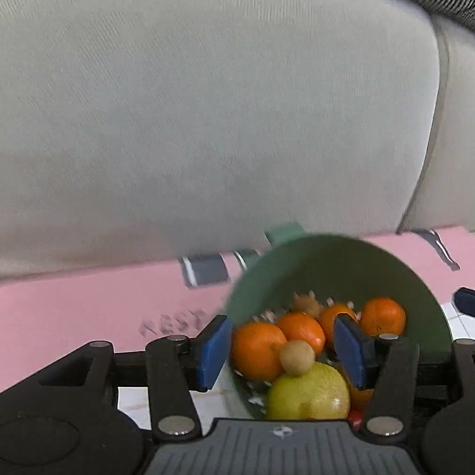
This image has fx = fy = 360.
Query: What gripper opening do I need for the small brown fruit at (298, 357) (millimetres)?
Result: Roughly 24 mm.
Query: What is the Euclidean distance between the mandarin at (257, 349) and the pink mat at (57, 301) (millimetres)?
Result: Roughly 187 mm.
Query: Distance between the beige sofa at (166, 111) and the small brown fruit at (298, 357) please
[millimetres]
Result: Roughly 213 mm.
